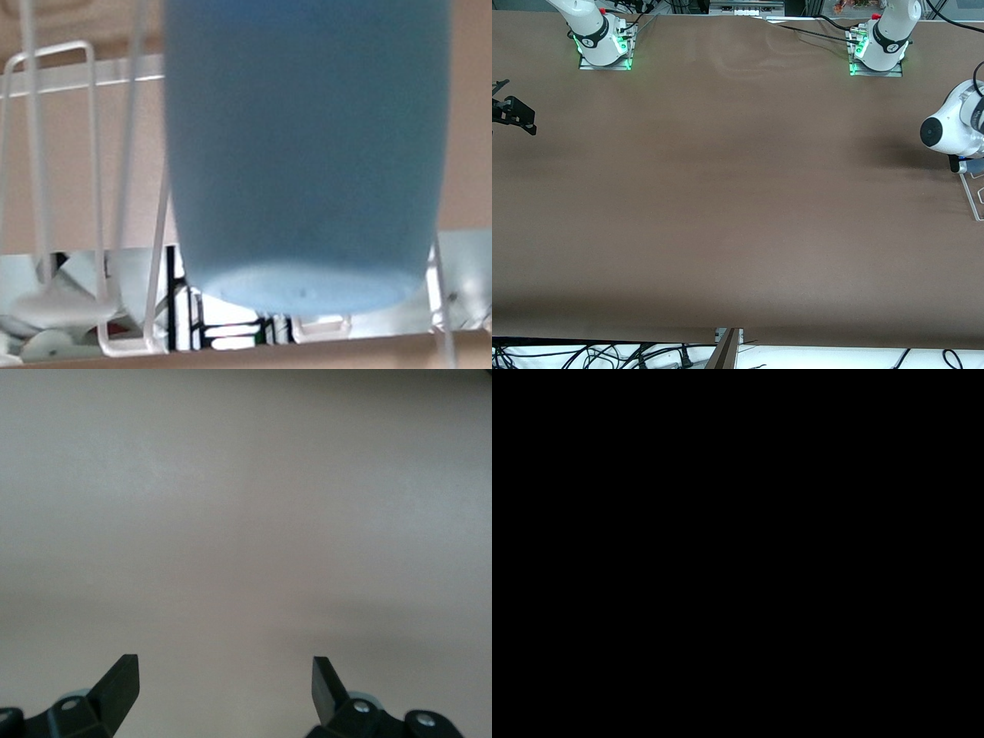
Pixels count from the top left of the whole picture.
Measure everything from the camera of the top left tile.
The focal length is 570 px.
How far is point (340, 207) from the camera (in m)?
0.13
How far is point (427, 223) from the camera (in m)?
0.14
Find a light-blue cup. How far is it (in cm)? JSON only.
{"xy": [304, 99], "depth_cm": 12.9}
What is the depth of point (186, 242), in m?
0.15
